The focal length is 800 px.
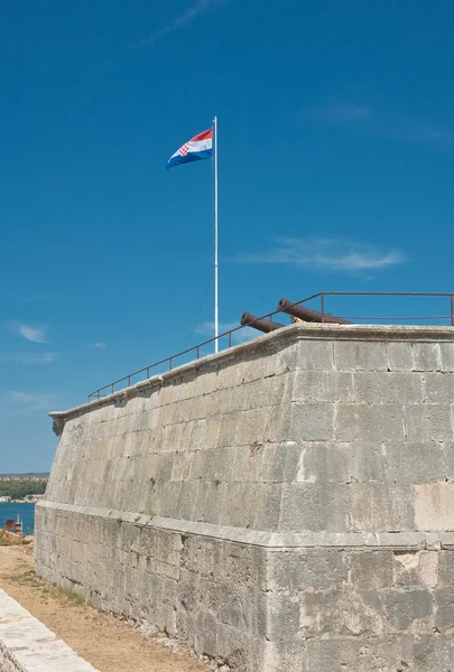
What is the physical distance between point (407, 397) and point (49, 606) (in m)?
10.1

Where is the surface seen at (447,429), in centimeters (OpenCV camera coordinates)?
(282, 119, 1021)

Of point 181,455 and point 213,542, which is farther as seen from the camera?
point 181,455

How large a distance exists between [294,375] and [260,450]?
115 cm

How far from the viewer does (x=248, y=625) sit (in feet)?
32.3

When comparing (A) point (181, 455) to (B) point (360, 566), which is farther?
(A) point (181, 455)

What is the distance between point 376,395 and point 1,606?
6088mm

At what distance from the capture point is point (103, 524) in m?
15.9

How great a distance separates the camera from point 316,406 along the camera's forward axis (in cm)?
1009

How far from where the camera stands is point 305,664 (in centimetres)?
927

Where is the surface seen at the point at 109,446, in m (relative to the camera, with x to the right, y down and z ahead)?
(-2.61, 2.44, 17.70)

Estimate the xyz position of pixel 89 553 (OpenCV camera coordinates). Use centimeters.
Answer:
(-291, 461, 1691)

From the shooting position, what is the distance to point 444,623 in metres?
9.62

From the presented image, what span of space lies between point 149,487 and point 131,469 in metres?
1.39

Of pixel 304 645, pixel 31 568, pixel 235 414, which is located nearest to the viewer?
pixel 304 645

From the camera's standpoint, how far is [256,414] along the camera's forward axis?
1097cm

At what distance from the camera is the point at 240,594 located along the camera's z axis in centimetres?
1010

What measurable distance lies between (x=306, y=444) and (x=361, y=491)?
2.89 ft

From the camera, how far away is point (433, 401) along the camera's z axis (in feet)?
33.7

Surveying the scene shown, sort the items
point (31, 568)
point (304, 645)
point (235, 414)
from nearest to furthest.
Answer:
point (304, 645), point (235, 414), point (31, 568)

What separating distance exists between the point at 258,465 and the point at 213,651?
2.62 m

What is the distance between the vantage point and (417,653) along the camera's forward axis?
9547 mm

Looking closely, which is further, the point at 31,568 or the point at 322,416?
the point at 31,568
